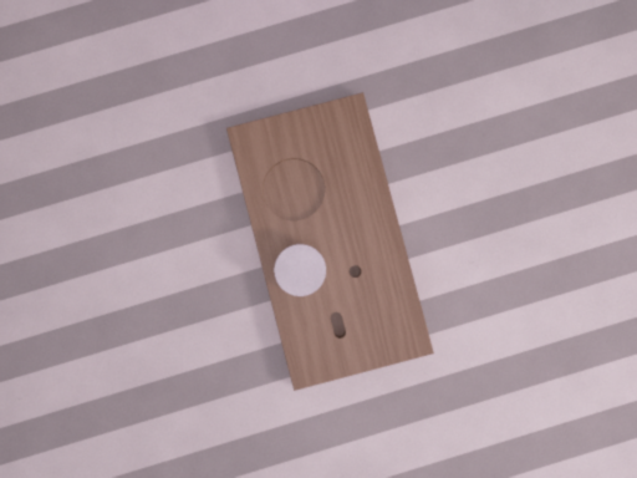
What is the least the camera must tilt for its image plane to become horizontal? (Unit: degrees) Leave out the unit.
2

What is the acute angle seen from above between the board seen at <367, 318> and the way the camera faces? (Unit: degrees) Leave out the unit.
15

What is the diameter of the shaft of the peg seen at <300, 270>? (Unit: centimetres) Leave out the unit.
3.2

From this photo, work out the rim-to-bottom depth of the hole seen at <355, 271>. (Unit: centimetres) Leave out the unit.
1.2

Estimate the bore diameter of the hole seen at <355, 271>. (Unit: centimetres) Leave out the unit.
0.8

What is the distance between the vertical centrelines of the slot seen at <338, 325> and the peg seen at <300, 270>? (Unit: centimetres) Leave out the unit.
4.3

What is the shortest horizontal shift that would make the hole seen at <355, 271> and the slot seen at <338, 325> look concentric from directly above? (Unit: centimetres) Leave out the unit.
3.7

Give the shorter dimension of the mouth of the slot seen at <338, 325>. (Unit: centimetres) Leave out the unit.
0.8

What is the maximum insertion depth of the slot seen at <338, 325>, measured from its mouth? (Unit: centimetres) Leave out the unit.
1.1

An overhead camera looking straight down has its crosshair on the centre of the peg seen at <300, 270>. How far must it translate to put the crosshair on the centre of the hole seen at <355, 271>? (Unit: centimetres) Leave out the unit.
3.5

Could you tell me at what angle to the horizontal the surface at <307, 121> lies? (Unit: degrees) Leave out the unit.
0

